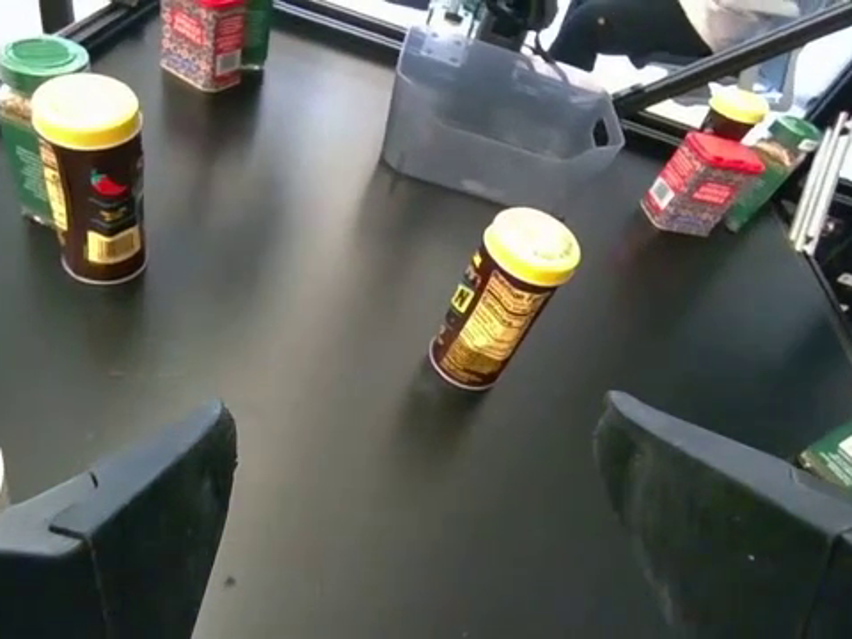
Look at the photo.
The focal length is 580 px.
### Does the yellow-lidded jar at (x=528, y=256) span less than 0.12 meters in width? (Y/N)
Y

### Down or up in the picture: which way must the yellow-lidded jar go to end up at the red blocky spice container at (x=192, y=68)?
up

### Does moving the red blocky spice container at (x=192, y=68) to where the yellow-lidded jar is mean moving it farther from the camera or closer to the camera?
closer

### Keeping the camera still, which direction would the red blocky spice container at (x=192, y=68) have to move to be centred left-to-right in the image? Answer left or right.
right

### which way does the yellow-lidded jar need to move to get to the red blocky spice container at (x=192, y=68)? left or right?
left

